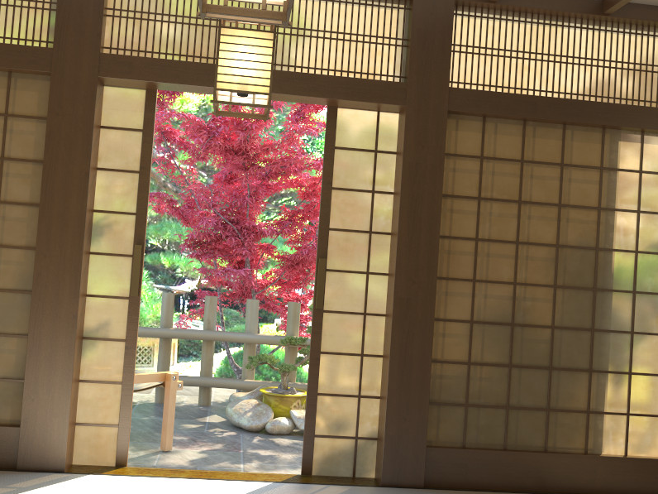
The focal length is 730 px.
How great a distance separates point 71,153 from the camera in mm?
4094

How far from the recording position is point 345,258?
448 cm

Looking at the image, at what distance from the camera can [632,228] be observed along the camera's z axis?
181 inches

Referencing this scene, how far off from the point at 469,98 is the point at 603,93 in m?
0.89

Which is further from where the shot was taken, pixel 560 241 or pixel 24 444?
pixel 560 241

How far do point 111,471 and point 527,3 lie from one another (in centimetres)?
369

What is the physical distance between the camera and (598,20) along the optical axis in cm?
460

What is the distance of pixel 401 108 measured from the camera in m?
4.43

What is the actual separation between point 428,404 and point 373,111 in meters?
1.80

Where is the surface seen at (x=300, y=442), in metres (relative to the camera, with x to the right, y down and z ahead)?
(-0.22, 1.51, 5.67)

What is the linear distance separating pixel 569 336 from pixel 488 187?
1038 millimetres

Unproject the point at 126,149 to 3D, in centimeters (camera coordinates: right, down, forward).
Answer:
(-121, -58, 433)

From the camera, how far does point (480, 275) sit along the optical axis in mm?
4469

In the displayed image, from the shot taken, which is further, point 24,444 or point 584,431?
point 584,431

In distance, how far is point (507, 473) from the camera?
4.40 meters

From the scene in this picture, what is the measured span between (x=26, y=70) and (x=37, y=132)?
13.7 inches

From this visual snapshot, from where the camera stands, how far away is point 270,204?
419 inches

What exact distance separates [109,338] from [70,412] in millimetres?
471

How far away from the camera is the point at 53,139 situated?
4.08m

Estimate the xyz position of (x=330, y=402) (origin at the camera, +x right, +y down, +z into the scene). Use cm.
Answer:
(1, 94, 444)

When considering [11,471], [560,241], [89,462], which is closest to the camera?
[11,471]

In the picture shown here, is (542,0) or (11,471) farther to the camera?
(542,0)

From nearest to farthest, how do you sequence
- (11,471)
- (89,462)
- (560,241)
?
1. (11,471)
2. (89,462)
3. (560,241)
